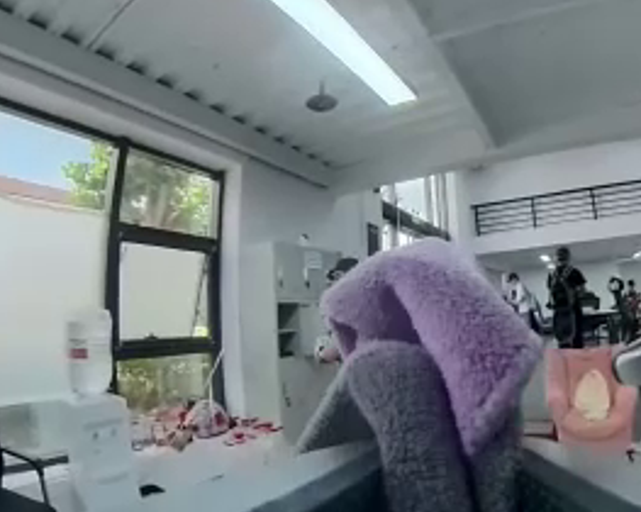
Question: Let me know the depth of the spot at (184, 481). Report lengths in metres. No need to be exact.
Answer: 2.45

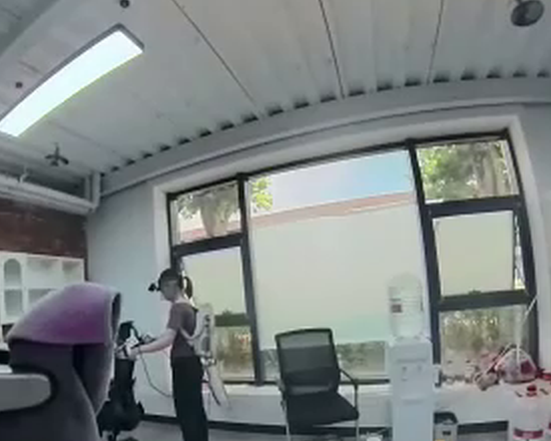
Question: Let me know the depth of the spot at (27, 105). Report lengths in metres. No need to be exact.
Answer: 1.55

